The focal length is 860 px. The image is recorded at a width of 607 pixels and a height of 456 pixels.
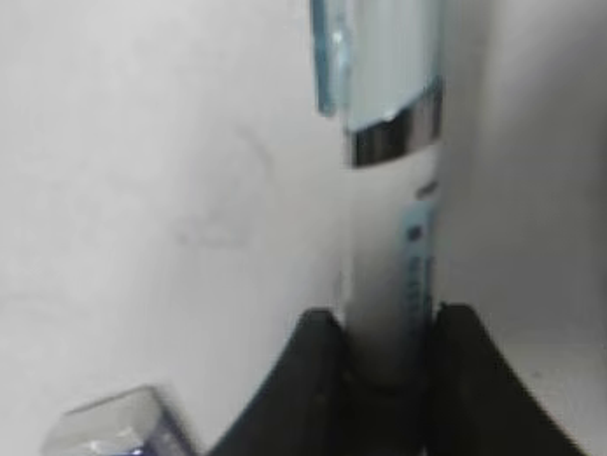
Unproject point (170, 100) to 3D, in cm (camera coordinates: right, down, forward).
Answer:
(-2.0, -1.9, 13.0)

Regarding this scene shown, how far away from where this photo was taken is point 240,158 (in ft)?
0.435

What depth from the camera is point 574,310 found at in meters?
0.136

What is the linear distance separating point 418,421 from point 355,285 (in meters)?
0.023

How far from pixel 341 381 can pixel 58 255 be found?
0.213 feet

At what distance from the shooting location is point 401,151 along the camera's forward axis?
9.6cm

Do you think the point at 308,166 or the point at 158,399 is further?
the point at 158,399

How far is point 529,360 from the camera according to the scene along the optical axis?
14.2 cm

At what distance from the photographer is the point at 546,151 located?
0.124 meters

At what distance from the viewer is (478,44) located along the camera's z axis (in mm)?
117

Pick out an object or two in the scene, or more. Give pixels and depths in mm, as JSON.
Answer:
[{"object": "pen", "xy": [387, 72], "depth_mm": 91}]

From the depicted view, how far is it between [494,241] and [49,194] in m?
0.071

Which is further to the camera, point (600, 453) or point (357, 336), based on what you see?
point (600, 453)

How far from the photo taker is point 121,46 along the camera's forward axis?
127 millimetres

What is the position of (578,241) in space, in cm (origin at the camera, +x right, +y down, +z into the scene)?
(4.3, 0.2, 13.0)

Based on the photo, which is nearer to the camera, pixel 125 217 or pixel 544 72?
pixel 544 72

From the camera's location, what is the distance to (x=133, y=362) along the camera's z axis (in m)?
0.156
